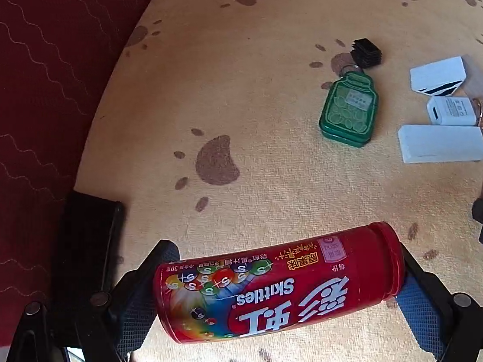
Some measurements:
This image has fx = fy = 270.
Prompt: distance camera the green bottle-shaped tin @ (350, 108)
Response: About 208 millimeters.

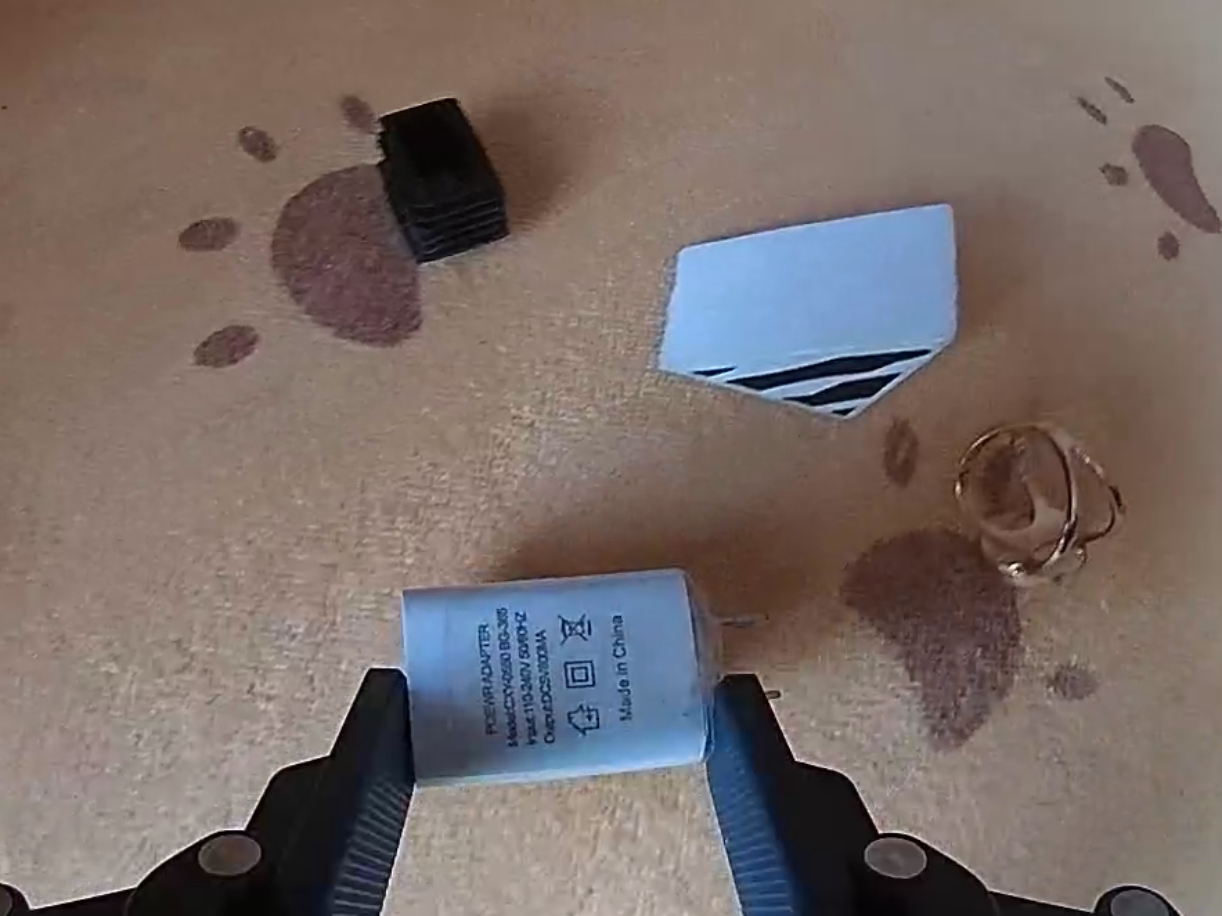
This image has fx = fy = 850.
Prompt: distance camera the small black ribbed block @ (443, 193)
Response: About 150 millimeters.

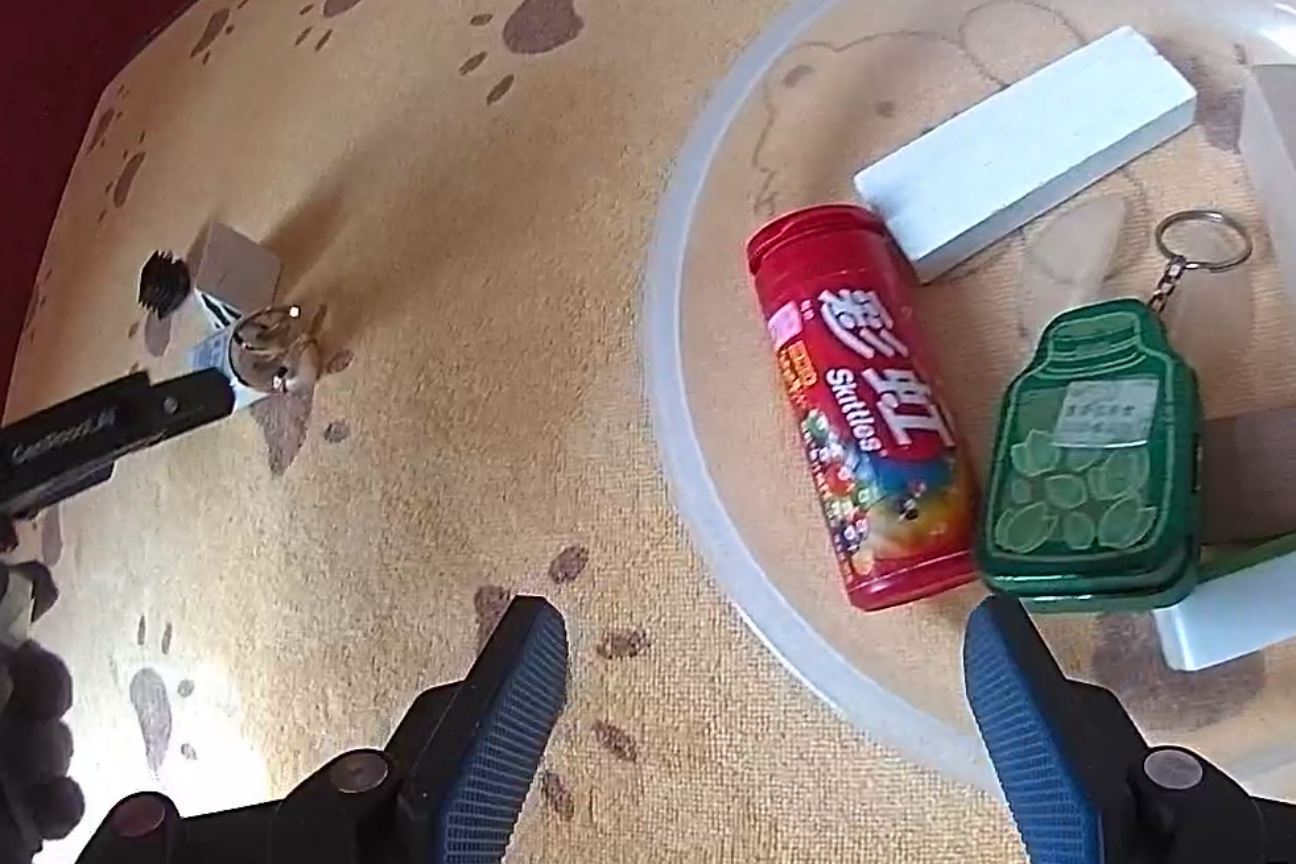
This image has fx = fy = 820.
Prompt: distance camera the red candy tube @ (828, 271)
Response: About 181 millimeters.

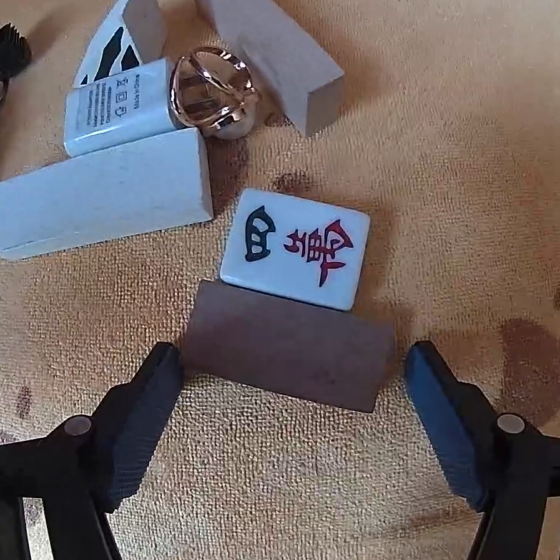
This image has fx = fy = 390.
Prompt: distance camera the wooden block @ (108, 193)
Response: About 117 millimeters.

